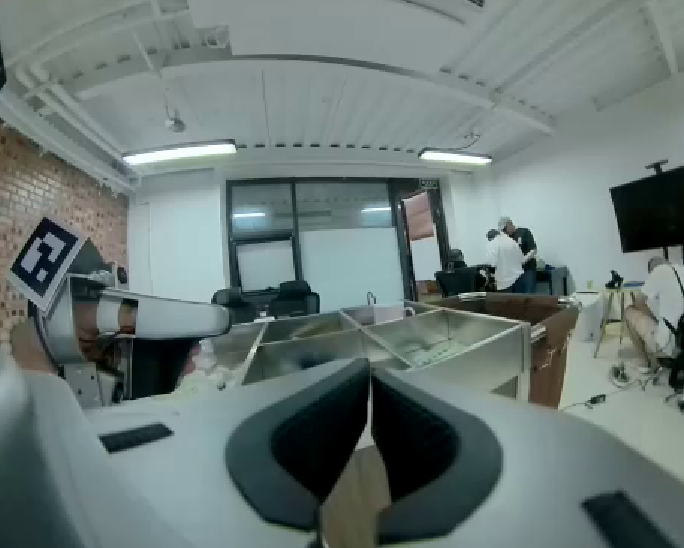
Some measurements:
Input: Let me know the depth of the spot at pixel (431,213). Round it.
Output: 12 feet
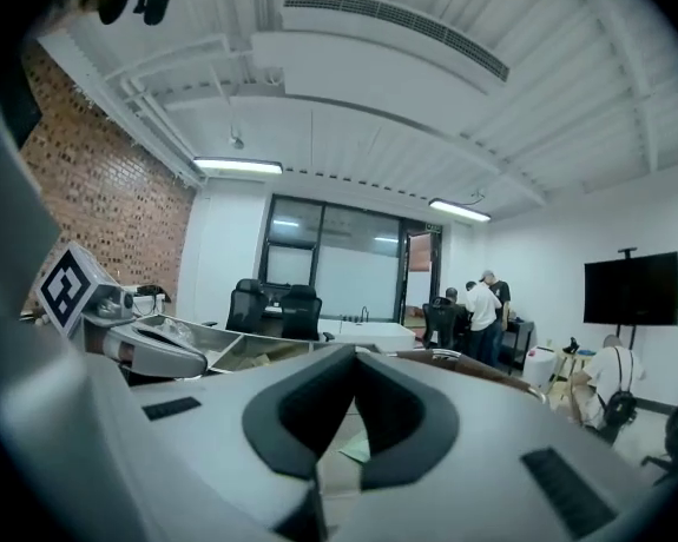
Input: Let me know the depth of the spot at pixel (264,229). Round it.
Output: 10 feet
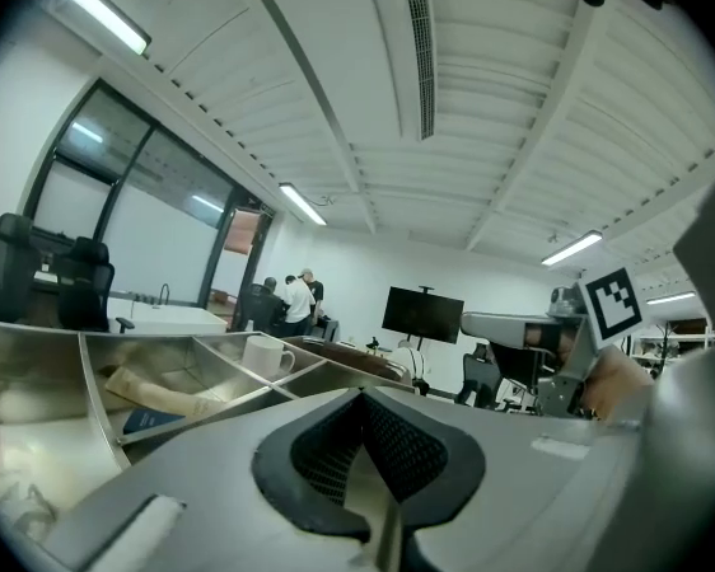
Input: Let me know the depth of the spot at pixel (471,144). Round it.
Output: 5 feet
